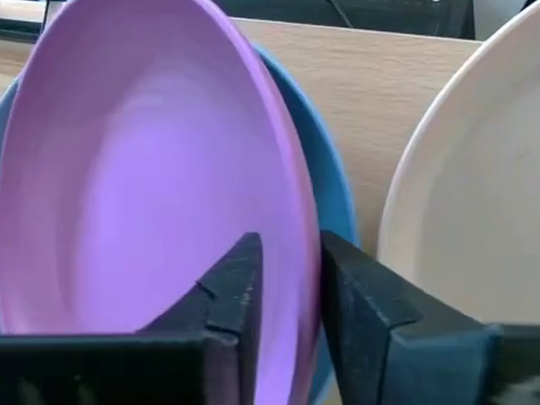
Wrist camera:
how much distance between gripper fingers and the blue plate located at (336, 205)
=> roughly 0.032 meters
